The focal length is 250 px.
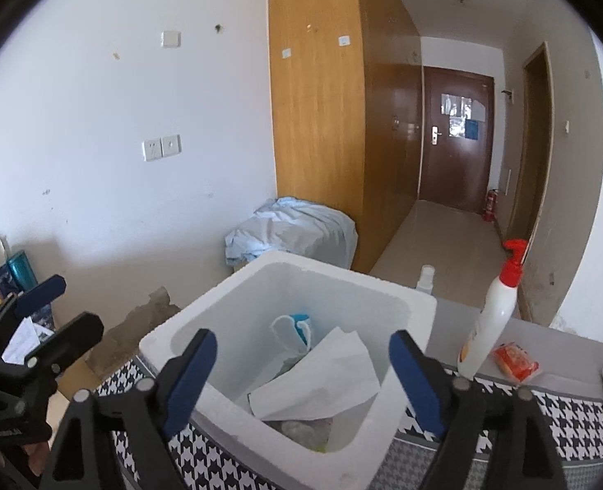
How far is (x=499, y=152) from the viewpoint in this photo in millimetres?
2449

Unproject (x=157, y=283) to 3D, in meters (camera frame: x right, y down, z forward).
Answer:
(-0.669, 0.167, 1.028)

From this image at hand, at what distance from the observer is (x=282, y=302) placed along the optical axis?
262 millimetres

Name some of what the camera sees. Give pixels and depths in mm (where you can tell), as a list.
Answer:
- white tissue sheet (323, 387): 187 mm
- white pump bottle (493, 313): 219 mm
- orange packet (516, 361)
- pale blue face mask (292, 330): 244 mm
- small clear spray bottle (425, 278)
- open white foam box (401, 309): 193 mm

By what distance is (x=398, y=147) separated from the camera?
6.153 feet

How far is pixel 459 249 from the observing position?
6.835 ft

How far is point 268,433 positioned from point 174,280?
117.7 centimetres

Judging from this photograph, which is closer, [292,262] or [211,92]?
[292,262]

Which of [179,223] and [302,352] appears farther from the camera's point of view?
[179,223]

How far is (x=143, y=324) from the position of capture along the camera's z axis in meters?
0.98

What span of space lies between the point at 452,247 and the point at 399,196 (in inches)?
28.34

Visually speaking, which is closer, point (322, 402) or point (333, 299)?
point (322, 402)

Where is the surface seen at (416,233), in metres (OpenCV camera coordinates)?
(1.185, -0.138, 2.418)

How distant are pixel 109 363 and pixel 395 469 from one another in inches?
48.41

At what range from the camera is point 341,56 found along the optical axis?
1.03 m

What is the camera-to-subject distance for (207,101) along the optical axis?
3.336 feet

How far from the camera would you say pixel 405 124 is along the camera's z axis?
1992 millimetres

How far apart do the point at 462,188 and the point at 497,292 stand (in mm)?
3544
